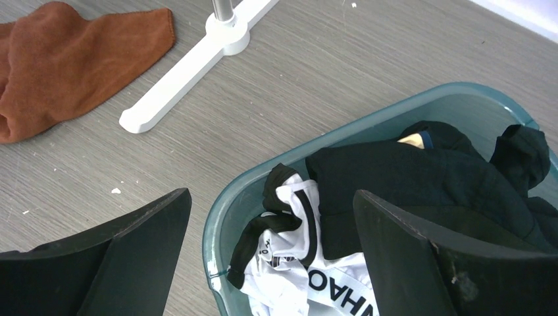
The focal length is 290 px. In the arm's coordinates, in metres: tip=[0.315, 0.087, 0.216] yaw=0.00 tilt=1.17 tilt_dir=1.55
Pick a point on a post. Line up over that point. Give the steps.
Post: pixel (226, 12)
Where the gripper would land: (265, 219)
Gap right in the image ≈ -0.049 m
Gap up in the image ≈ 0.252 m
Image right, in the arm's axes = (cos(yaw), sin(yaw)) = (cos(0.00), sin(0.00)) = (1.000, 0.000)
Image up, in the arm's axes = (-sin(yaw), cos(yaw)) = (0.000, 1.000)
Move = gap right × image right + gap up × image up = -0.049 × (1.000, 0.000) + 0.252 × (0.000, 1.000) = (-0.049, 0.252) m
New position = tip + move = (0.315, 0.087) + (-0.049, 0.252) = (0.266, 0.339) m
Length of the move = √((-0.049)² + 0.252²) = 0.257 m
Lined up before the move (within 0.02 m)? 0.257 ≥ 0.02, so no
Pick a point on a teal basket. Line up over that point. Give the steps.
Teal basket: pixel (464, 105)
Where the gripper would land: (265, 219)
Gap right in the image ≈ 0.219 m
Gap up in the image ≈ 0.122 m
Image right, in the arm's axes = (cos(yaw), sin(yaw)) = (cos(0.00), sin(0.00)) = (1.000, 0.000)
Image up, in the arm's axes = (-sin(yaw), cos(yaw)) = (0.000, 1.000)
Move = gap right × image right + gap up × image up = 0.219 × (1.000, 0.000) + 0.122 × (0.000, 1.000) = (0.219, 0.122) m
New position = tip + move = (0.315, 0.087) + (0.219, 0.122) = (0.534, 0.209) m
Length of the move = √(0.219² + 0.122²) = 0.251 m
Lined up before the move (within 0.02 m)? 0.251 ≥ 0.02, so no
